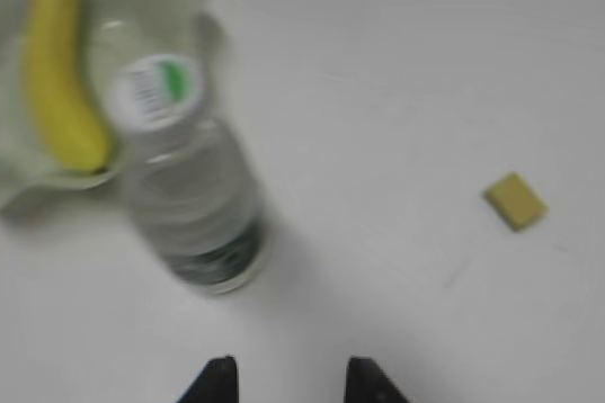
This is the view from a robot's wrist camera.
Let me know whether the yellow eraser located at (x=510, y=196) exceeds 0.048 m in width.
no
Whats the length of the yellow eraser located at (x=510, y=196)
~0.032 m
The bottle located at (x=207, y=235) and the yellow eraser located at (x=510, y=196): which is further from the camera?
the yellow eraser
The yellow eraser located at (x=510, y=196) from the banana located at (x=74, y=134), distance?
~0.262 m
